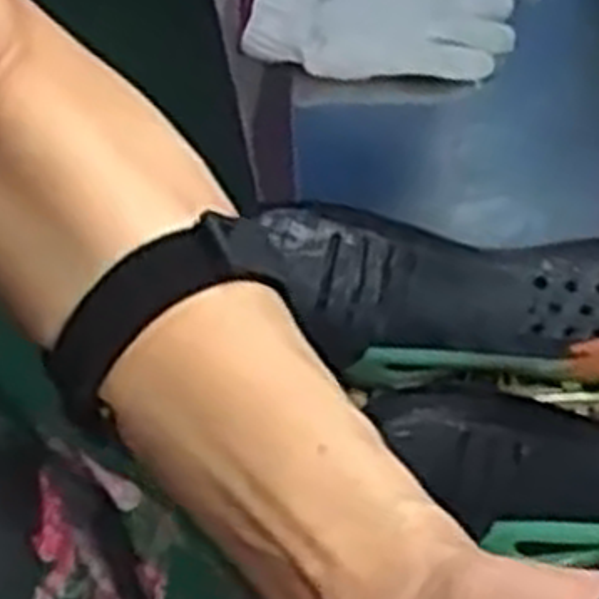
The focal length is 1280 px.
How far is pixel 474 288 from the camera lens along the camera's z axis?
73.9cm

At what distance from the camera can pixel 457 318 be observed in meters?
0.739

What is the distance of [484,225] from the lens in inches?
31.28

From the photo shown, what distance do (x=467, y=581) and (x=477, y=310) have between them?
0.431 meters

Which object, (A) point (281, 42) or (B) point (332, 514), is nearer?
(B) point (332, 514)

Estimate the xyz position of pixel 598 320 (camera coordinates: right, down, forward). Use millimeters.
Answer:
(167, 12, 706)

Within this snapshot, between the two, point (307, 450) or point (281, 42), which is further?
point (281, 42)

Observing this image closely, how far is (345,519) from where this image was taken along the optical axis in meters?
0.335

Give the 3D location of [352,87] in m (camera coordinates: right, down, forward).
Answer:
(0.036, -0.144, 0.873)

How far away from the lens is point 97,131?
0.389 meters

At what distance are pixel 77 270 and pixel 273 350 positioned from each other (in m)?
0.063

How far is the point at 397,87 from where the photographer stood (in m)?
0.864

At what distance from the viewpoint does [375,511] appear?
0.333 meters

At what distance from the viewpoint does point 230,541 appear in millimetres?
359

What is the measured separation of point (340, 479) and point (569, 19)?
632 mm

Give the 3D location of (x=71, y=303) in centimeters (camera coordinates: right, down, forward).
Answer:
(-6.6, 0.1, 38.4)

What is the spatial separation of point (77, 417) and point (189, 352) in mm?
53

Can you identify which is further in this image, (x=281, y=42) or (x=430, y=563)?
(x=281, y=42)

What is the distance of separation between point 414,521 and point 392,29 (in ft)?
1.908

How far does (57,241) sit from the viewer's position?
383mm

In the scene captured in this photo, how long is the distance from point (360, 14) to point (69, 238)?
0.527 metres
